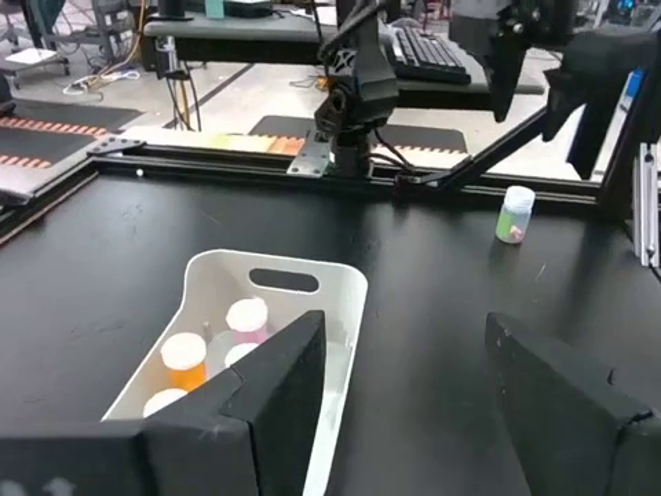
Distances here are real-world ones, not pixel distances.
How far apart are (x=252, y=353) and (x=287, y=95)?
3.639 m

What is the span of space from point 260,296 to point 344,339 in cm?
7.8

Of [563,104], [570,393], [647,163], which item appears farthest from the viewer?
[647,163]

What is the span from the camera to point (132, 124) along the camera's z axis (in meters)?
3.043

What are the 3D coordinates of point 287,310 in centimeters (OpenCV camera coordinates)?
(-3.5, 5.2, 37.5)

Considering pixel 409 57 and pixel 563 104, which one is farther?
pixel 409 57

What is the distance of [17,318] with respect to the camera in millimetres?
414

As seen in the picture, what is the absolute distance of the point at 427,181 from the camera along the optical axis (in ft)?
1.951

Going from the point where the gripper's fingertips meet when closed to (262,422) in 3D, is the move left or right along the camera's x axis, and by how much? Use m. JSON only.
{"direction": "left", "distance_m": 0.029}

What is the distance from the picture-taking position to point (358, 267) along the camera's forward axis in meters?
0.476

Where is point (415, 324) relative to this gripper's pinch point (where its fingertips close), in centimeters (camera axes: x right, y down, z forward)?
(5.9, 5.0, 29.6)

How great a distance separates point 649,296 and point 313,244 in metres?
0.363

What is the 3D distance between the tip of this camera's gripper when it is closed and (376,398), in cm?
25.2

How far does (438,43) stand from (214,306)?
3.017ft

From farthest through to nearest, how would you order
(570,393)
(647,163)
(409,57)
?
1. (409,57)
2. (647,163)
3. (570,393)

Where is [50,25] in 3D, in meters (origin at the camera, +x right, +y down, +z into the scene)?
(-2.165, -1.727, 3.639)

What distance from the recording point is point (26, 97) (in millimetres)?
3412

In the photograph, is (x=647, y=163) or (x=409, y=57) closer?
(x=647, y=163)

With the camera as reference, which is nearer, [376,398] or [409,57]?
[376,398]

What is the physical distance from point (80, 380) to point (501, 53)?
450mm

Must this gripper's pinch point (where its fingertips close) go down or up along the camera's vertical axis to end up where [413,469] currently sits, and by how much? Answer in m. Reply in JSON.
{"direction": "down", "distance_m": 0.128}

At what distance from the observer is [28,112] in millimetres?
3160

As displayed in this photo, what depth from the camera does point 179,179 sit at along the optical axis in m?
0.640

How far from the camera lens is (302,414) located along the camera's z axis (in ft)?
0.270

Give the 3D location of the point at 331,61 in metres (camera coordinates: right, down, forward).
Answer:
(0.002, -0.224, 0.538)

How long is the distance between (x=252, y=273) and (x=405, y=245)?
0.203 metres

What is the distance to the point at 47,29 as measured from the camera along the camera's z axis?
11.884 feet
